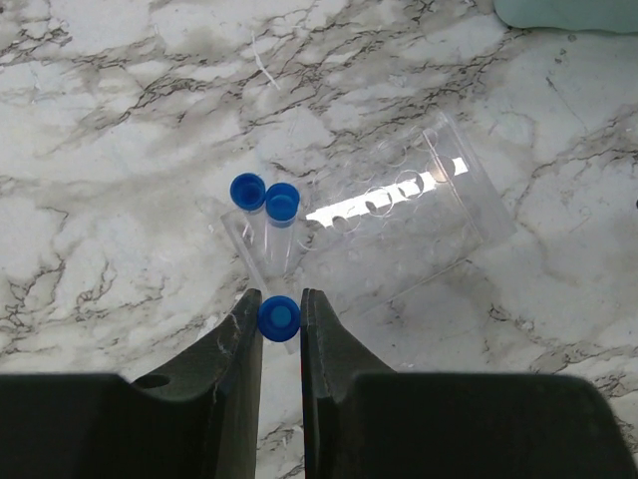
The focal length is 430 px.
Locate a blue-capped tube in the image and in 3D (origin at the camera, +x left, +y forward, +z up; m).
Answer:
(279, 318), at (0.011, 0.123, -0.023)

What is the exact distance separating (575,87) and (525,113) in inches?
1.55

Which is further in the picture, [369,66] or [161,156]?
[369,66]

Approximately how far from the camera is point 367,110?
0.26m

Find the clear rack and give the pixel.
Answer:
(399, 214)

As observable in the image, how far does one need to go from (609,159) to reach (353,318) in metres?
0.19

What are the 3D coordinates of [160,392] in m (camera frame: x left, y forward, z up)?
(0.023, 0.061, -0.022)

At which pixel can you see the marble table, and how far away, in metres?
[31,199], 0.233 metres

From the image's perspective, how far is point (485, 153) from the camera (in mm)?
266

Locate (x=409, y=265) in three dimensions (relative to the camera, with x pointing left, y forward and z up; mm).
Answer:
(-52, 252, -15)

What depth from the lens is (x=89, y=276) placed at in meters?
0.23

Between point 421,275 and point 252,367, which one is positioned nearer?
point 252,367

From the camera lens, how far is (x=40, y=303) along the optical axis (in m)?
0.23

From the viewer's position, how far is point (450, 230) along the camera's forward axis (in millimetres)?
257

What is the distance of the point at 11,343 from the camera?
22.3cm

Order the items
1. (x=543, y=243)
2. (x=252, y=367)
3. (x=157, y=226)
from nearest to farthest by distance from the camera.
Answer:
(x=252, y=367)
(x=157, y=226)
(x=543, y=243)

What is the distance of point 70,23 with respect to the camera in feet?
0.81

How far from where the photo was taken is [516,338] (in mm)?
254

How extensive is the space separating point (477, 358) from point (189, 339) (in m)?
0.16

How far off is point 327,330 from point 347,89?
19.4 centimetres
